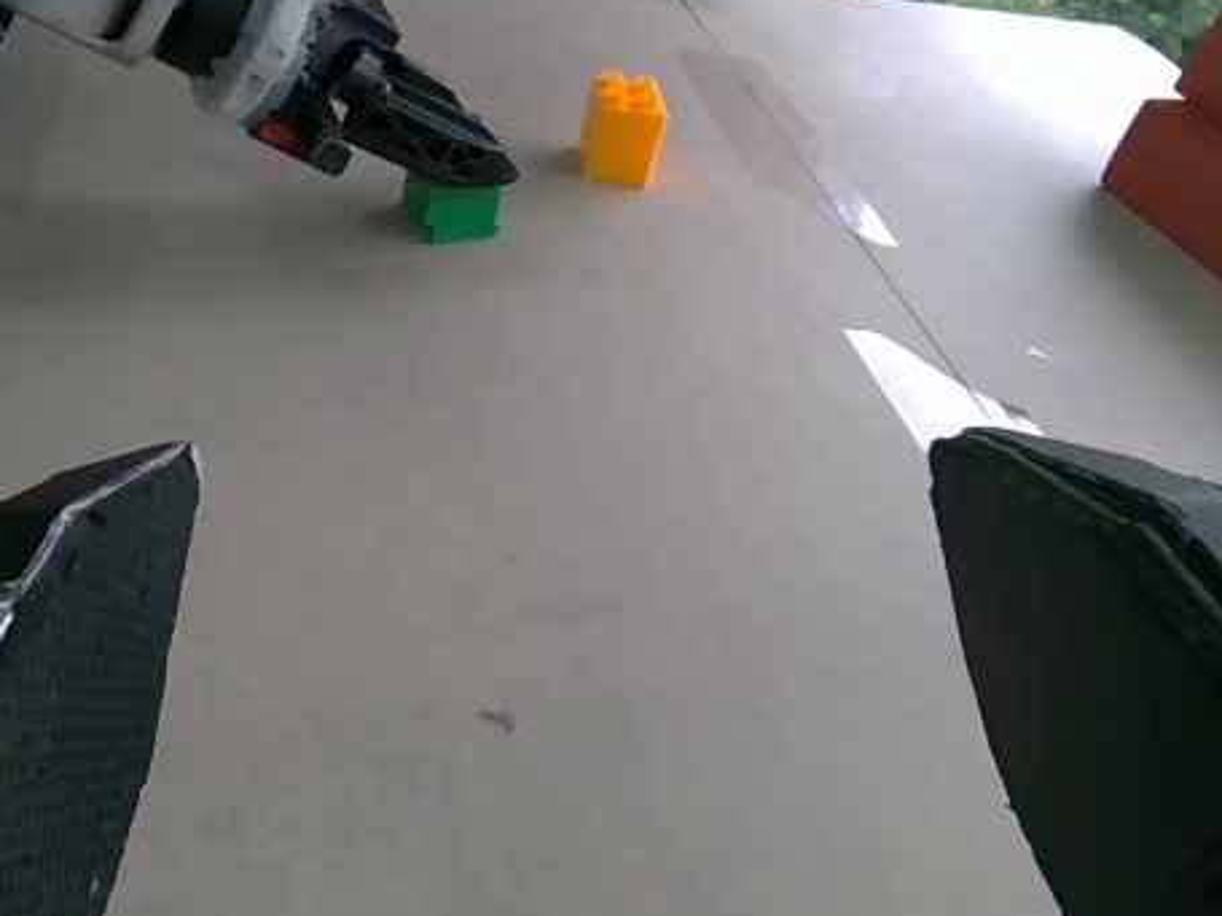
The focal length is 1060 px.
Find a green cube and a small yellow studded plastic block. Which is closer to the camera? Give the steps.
Green cube: at (449, 213), depth: about 41.0 cm
Small yellow studded plastic block: at (629, 111), depth: about 46.2 cm
Compare the depths: 41.0 < 46.2
Closer to the camera: green cube
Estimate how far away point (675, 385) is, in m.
0.37
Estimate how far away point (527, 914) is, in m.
0.22
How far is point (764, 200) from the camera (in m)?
0.49
